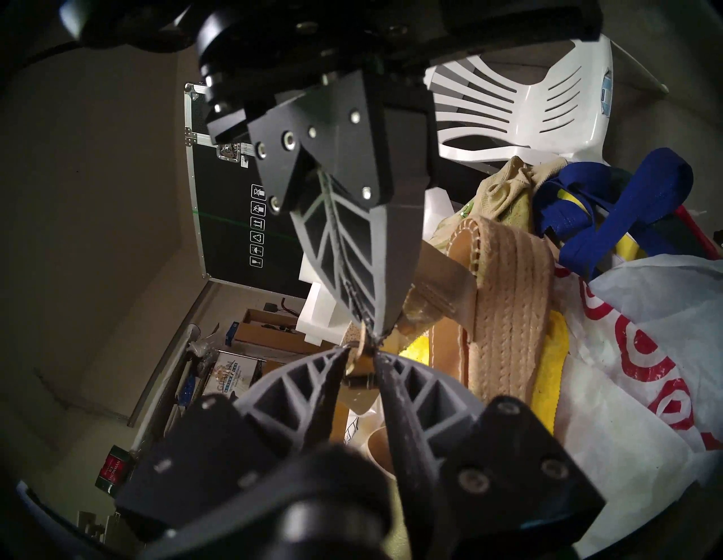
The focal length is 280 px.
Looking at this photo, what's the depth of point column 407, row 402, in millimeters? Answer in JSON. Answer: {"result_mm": 87}
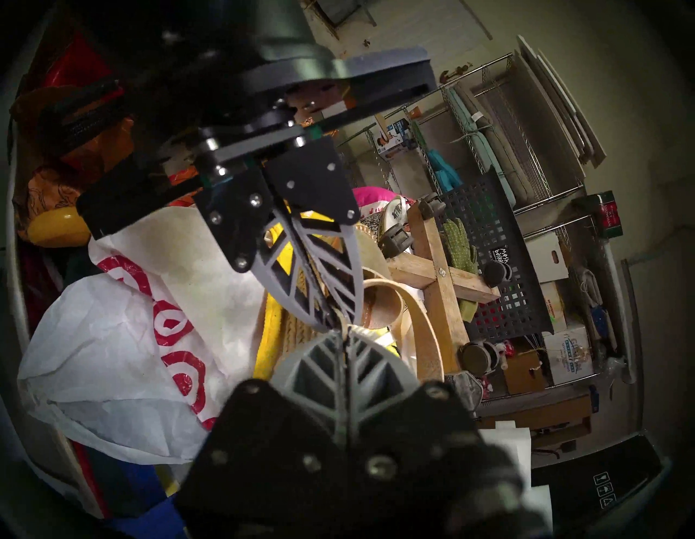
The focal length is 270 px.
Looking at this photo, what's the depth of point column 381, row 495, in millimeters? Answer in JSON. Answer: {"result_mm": 41}
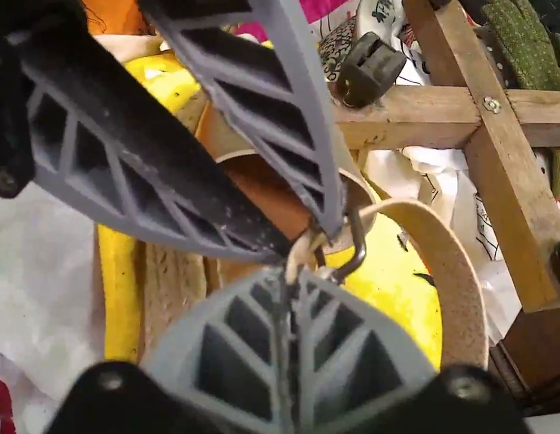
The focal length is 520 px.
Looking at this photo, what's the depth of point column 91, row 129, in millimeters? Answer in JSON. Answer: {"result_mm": 103}
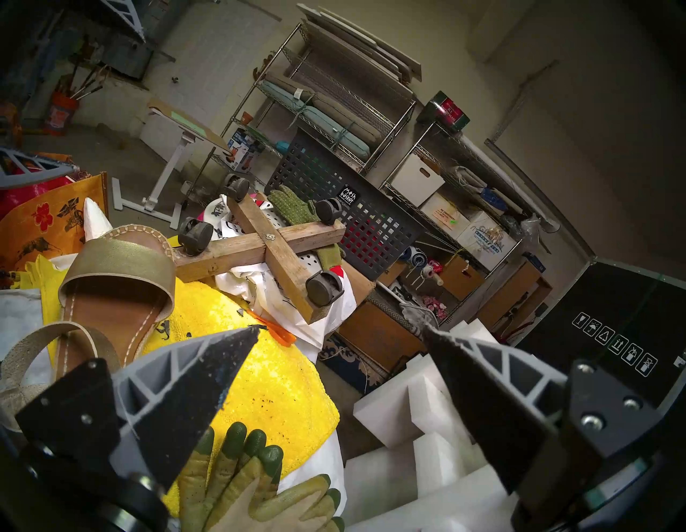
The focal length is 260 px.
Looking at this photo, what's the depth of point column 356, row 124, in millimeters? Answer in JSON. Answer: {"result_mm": 2046}
